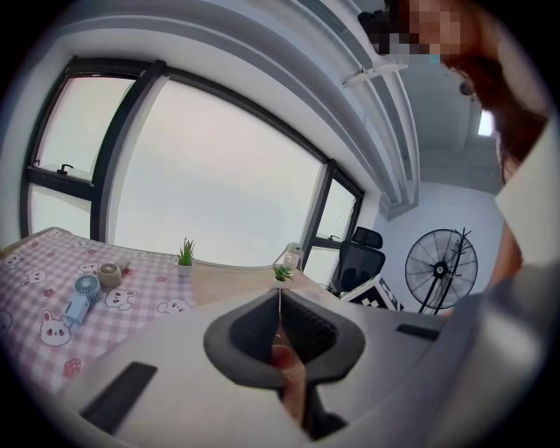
Query: how about the point at [308, 111], is it farther than 330 mm from the camera
Reply YES or NO.
Result: YES
Query: Estimate how far from the lens the point at [331, 128] is. A rough figure will do. Reply in plain English.
Result: Its depth is about 824 mm.
Query: From this vantage point, how far off is the point at [394, 230]? A rough figure will do. Reply in plain English.
Result: It's roughly 2031 mm from the lens.
Query: For the log: distance between the point at [394, 230] and the point at [299, 220]? A rough figure will do. Reply in plain English.
Result: Close to 2105 mm.
Query: camera to the point at [356, 206] distance pls
A rough figure will do. Reply in plain English.
Result: The depth is 1801 mm.
Query: Camera distance of the point at [241, 263]? A rough figure will do. Reply in plain English.
Result: It's 1036 mm away.
Query: what depth is the point at [234, 129] at
A rough figure will do. Reply in plain English.
Result: I'd say 795 mm.
Query: How far does the camera sit from the point at [299, 220]? A rough figure will do. Reply in plain English.
Result: About 1289 mm from the camera.
